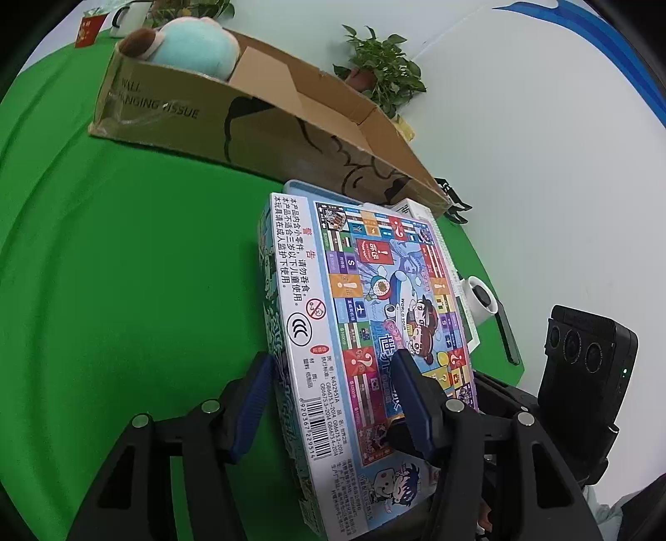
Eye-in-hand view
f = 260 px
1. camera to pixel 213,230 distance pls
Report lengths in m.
0.160 m or so.
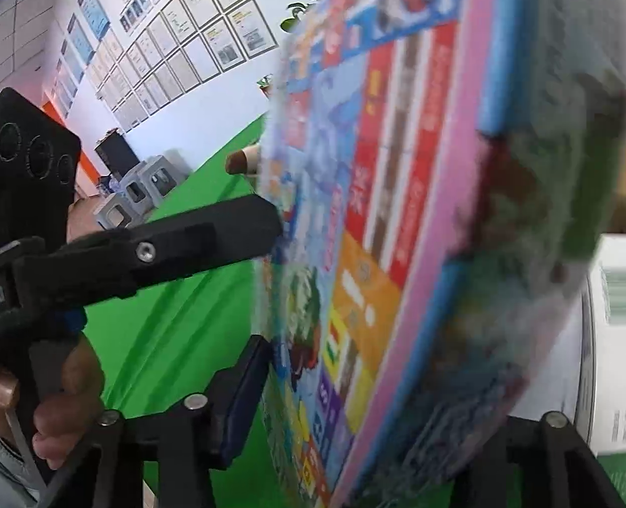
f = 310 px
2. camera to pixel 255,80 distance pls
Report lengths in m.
1.486 m or so.
